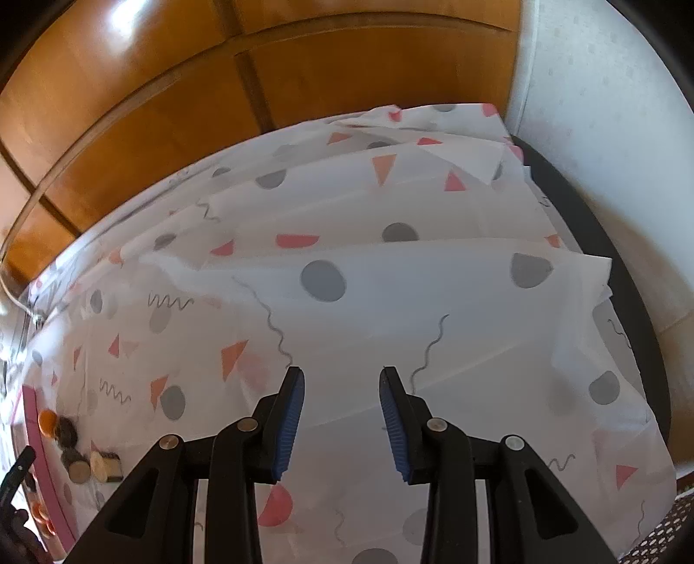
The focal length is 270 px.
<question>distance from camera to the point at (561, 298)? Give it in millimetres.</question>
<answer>130</answer>
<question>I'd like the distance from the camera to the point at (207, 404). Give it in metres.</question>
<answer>0.175</answer>
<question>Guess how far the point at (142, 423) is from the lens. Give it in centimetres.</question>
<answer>17.3</answer>
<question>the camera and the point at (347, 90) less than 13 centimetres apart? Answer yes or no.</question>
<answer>No</answer>
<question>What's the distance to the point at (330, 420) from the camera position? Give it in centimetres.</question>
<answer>16.1</answer>
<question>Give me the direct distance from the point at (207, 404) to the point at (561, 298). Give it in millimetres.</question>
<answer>262</answer>
